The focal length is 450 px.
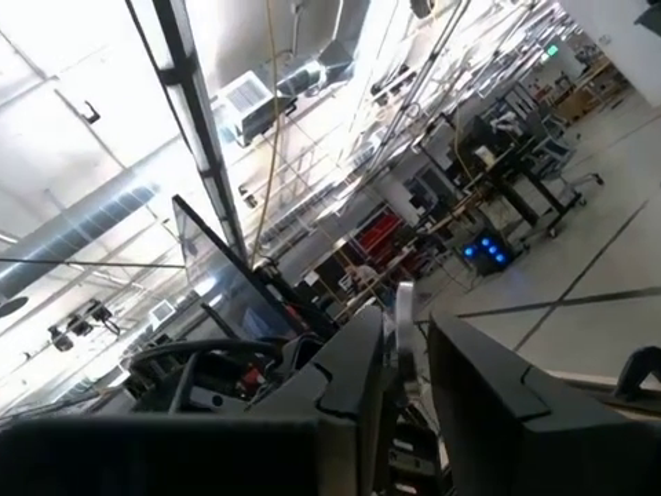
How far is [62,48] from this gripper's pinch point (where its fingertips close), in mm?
2782

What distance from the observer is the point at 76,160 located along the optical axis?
288.6 centimetres

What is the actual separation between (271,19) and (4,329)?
118.26 inches

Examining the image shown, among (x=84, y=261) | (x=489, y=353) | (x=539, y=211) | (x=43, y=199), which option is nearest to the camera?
(x=489, y=353)

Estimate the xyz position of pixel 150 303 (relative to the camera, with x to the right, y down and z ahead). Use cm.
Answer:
(-153.0, 47.8, 394.9)

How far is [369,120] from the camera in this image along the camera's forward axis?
4.752 meters

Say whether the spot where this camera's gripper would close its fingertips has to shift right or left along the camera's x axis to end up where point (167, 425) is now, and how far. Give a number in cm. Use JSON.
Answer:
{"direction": "left", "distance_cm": 3.2}

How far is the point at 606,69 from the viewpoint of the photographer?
4.968 m

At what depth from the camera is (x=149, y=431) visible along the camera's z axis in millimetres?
35

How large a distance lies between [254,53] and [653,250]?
2990mm

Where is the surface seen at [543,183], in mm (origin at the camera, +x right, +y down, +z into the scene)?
(2305, -693, 4657)

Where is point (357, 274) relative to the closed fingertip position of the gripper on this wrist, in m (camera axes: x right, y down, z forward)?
(0.270, 0.260, 4.538)

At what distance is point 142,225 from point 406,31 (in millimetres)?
3085

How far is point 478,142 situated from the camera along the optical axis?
4.735m

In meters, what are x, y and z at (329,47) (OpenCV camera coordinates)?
(0.002, -1.720, 3.839)

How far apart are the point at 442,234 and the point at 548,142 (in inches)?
61.74

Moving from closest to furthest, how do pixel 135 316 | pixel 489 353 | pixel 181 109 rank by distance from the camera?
pixel 489 353
pixel 181 109
pixel 135 316

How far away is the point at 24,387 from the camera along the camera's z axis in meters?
3.711

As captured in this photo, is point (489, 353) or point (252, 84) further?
point (252, 84)

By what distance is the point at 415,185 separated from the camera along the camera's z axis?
4.829 metres

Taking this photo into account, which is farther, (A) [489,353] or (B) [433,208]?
(B) [433,208]

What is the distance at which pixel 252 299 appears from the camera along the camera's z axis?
975 mm

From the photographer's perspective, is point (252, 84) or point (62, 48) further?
point (252, 84)

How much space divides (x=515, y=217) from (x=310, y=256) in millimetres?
2290

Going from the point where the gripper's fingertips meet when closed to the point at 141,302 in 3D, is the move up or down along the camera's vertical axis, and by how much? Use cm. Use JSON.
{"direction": "down", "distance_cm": 44.5}

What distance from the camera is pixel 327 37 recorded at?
3841mm

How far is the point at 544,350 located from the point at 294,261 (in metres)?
2.616
